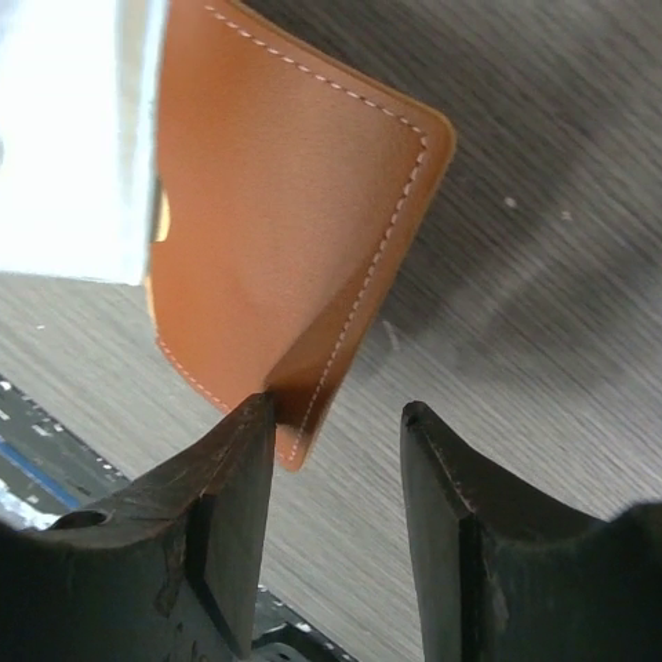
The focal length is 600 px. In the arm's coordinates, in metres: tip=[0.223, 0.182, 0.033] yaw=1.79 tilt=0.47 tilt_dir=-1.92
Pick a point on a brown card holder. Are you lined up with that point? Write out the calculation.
Brown card holder: at (304, 155)
Where the gripper would land: (335, 410)
Gap right in the picture ≈ -0.005 m
Gap up in the picture ≈ 0.064 m
Picture right, in the arm's axes = (cos(yaw), sin(yaw)) = (cos(1.79), sin(1.79)) = (-0.217, 0.976)
Picture up, in the arm's axes = (-sin(yaw), cos(yaw)) = (-0.976, -0.217)
Move = gap right × picture right + gap up × picture up = -0.005 × (-0.217, 0.976) + 0.064 × (-0.976, -0.217) = (-0.061, -0.019) m
New position = tip + move = (0.223, 0.182) + (-0.061, -0.019) = (0.162, 0.163) m
Length of the move = √((-0.061)² + (-0.019)²) = 0.064 m
Lined up (within 0.02 m)? 0.064 ≥ 0.02, so no
